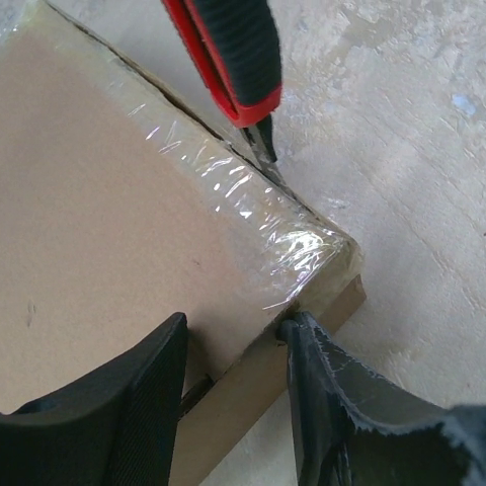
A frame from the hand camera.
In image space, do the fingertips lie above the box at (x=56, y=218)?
no
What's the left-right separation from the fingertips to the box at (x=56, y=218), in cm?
left: 8.2
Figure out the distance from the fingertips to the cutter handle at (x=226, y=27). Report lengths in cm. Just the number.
9.0
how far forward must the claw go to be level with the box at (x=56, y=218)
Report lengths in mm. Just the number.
53
